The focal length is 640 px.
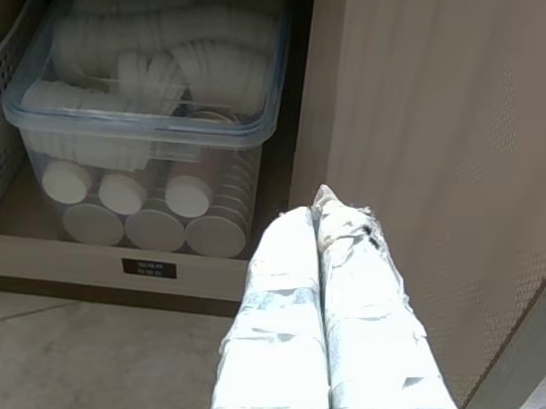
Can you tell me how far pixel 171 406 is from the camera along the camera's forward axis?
2.525 feet

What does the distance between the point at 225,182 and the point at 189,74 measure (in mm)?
140

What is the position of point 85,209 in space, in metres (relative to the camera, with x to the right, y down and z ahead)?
(-0.233, 0.007, 0.794)

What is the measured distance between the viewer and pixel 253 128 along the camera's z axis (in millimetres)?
673

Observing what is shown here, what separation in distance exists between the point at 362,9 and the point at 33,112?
0.45 meters

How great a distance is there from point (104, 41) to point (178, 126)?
0.22 meters

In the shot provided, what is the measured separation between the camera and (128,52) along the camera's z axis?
777 millimetres

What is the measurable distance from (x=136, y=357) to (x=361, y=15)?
1.933ft

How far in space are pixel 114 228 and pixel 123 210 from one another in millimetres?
41

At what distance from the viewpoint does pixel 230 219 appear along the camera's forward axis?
2.565 ft

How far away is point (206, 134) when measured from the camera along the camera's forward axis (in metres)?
0.67

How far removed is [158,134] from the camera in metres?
0.67

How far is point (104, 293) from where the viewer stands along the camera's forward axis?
0.87 meters

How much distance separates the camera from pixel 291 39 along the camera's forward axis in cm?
88.4

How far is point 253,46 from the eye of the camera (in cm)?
81.4

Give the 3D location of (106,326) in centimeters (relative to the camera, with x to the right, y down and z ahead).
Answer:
(-22.4, 16.5, 84.7)

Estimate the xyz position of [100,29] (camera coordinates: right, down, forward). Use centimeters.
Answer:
(-21.7, -22.0, 82.0)

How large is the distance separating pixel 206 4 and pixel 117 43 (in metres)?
0.14
